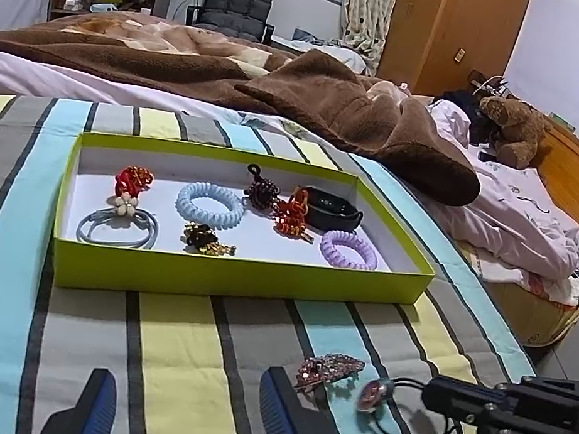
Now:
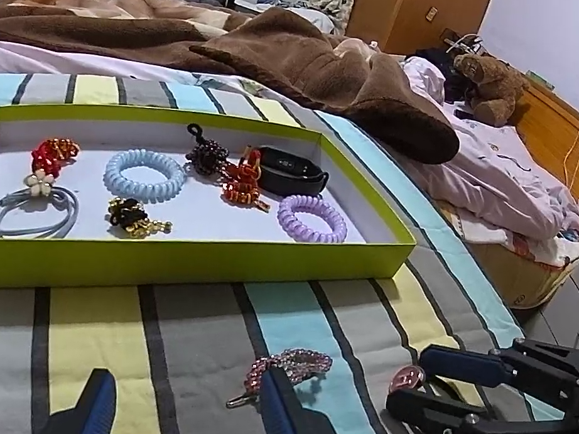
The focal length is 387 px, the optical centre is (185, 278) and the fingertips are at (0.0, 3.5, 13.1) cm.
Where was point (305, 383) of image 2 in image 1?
[343, 381]
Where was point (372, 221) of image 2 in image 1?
[399, 256]
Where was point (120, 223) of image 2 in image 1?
[195, 244]
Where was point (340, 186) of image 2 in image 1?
[372, 224]
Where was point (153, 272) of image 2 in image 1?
[223, 285]
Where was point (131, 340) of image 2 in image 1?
[208, 338]
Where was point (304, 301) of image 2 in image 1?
[342, 317]
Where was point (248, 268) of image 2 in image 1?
[298, 287]
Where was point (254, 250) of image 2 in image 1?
[303, 272]
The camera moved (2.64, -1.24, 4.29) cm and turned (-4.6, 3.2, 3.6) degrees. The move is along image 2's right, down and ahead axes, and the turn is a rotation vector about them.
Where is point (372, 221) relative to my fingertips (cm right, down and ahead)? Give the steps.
In image 1: (399, 256)
Lens distortion: too large to triangulate
Depth by eye ~ 26.8 cm
Right of the camera ~ 14.3 cm
Down from the camera ~ -4.4 cm
Offset = (right, down, depth) - fingertips = (14.3, -4.4, 26.8) - (0.0, 3.5, 13.1) = (14.3, -7.9, 13.7) cm
If I closed now, would that point be between the fingertips? no
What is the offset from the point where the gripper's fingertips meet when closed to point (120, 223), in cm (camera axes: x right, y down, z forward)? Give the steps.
In image 1: (195, 244)
Lens distortion: small
Without the rotation = (195, 244) rotated by (4.6, -3.2, -3.6) degrees = (170, 213)
Disparity in x = 170 - 120 = 50 px
Pixels from centre = 170 - 185 = -15 px
Depth = (focal length * move right - pixels from centre * move ahead) / disparity = (387 * 2.64 - (-15) * 4.29) / 50 = (1021.68 - (-64.35)) / 50 = 1086.03 / 50 = 21.7 cm
Right of the camera = (x - centre x) * depth / focal length = (120 - 185) * 21.7 / 387 = -3.6 cm
Down from the camera = (y - centre y) * depth / focal length = (223 - 278) * 21.7 / 387 = -3.1 cm
Offset = (right, down, depth) - fingertips = (-3.6, -3.1, 21.7) - (0.0, 3.5, 13.1) = (-3.6, -6.6, 8.6) cm
If I closed now, would that point be between the fingertips? no
